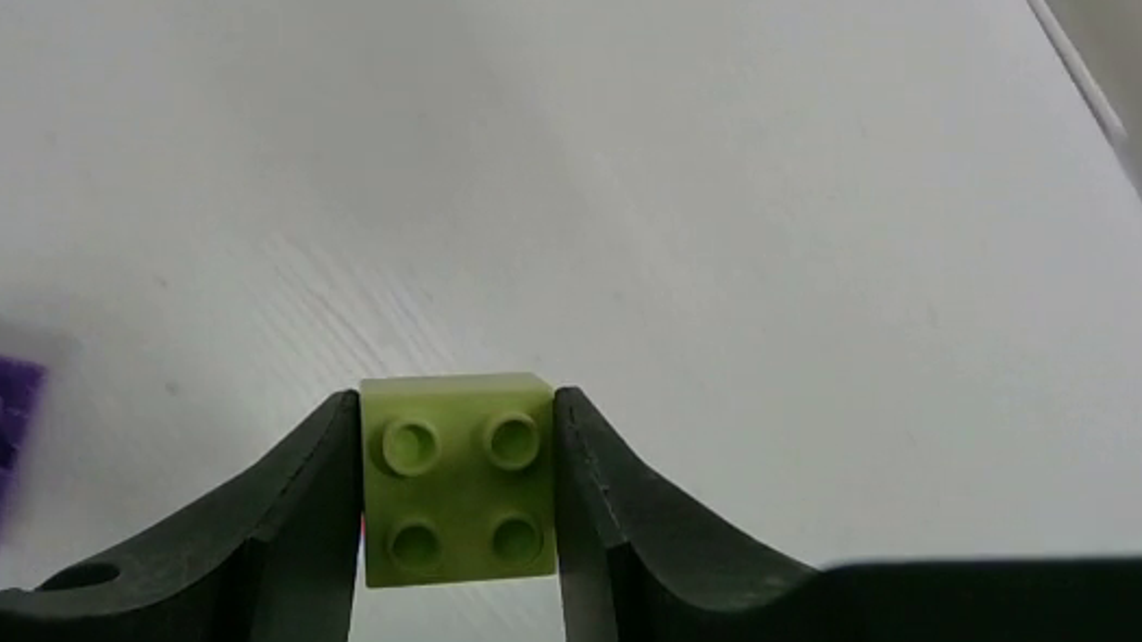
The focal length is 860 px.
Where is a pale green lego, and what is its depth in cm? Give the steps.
Pixel: (455, 445)
Endpoints: (455, 378), (462, 580)
Apparent size = sqrt((462 - 455)^2 + (580 - 378)^2) = 202 px
Real size: about 3.2 cm
Distance from the camera = focal length * real size / apparent size = 860 * 3.2 / 202 = 13.6 cm
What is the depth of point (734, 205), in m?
0.37
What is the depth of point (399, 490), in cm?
13.4
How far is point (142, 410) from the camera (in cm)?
27.6
